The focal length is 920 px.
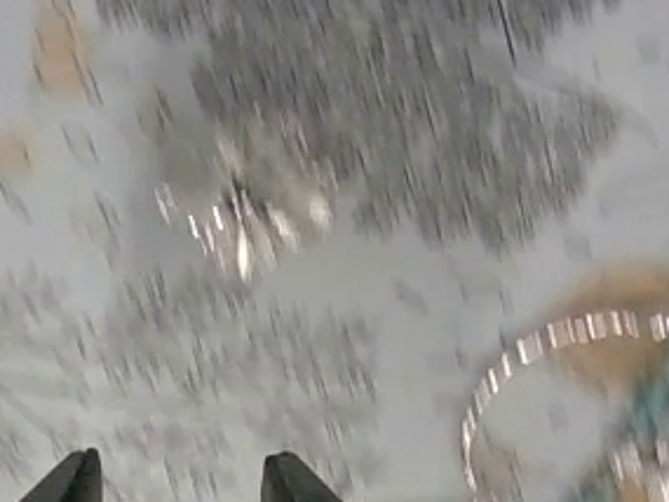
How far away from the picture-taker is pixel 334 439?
0.221 m

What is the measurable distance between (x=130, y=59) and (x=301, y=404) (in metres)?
0.090

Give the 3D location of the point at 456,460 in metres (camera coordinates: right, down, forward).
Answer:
(0.029, 0.050, 0.221)

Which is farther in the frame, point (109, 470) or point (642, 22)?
point (109, 470)

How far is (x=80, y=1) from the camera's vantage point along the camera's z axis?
0.208 m

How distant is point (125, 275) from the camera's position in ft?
0.714

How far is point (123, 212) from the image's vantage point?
0.707 feet

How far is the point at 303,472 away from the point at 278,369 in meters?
0.090

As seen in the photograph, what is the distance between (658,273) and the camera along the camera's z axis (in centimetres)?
21.2

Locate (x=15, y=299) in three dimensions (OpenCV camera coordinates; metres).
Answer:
(-0.079, 0.011, 0.220)

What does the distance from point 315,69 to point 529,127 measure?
47mm

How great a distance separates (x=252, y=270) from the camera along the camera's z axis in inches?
8.51

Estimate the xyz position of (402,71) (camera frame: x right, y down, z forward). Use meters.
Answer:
(0.014, -0.038, 0.208)

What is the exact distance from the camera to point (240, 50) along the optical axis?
20.8cm

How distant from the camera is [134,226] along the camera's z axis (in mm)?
216

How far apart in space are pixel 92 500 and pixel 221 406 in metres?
0.097

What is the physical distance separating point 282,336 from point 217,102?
56 millimetres

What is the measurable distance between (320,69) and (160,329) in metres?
0.070

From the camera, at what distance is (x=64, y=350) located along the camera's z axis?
0.221m
